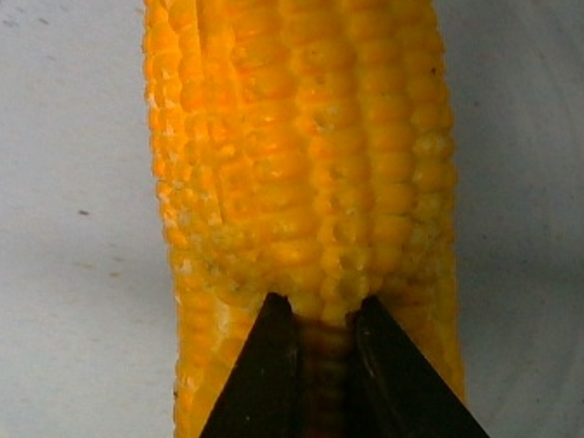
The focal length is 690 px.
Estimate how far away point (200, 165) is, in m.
0.10
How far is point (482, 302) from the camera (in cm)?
15.7
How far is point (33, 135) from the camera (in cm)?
17.8
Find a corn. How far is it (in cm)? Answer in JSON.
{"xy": [298, 106], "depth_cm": 9.3}
